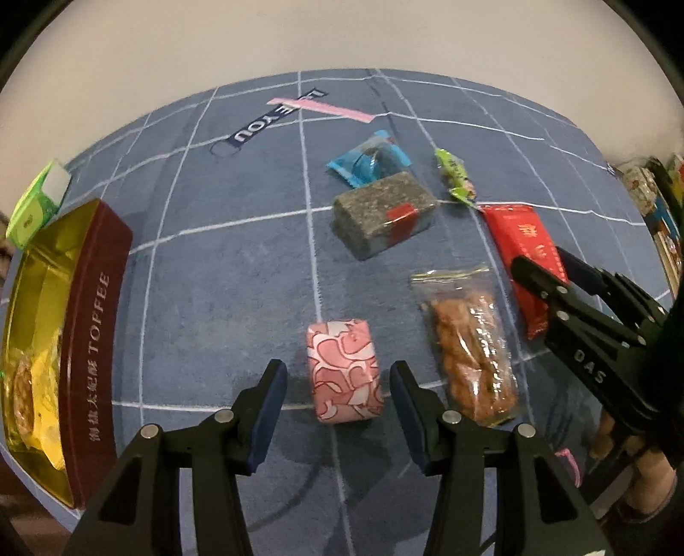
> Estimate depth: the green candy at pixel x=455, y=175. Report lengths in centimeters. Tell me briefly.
The depth of the green candy at pixel x=455, y=175 is 17.4cm.
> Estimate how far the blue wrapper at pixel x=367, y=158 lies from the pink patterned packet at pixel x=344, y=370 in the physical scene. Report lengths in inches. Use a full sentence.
The real-world distance between the pink patterned packet at pixel x=344, y=370 and the blue wrapper at pixel x=367, y=158 is approximately 5.6in.
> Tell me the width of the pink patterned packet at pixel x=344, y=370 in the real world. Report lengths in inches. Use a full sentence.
From the image, the width of the pink patterned packet at pixel x=344, y=370 is estimated at 1.2in.
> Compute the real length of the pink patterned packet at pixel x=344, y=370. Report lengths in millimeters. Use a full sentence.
End to end, the pink patterned packet at pixel x=344, y=370 spans about 48mm.
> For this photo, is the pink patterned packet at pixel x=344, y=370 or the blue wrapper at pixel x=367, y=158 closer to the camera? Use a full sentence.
From the camera's viewpoint, the closer of the pink patterned packet at pixel x=344, y=370 and the blue wrapper at pixel x=367, y=158 is the pink patterned packet.
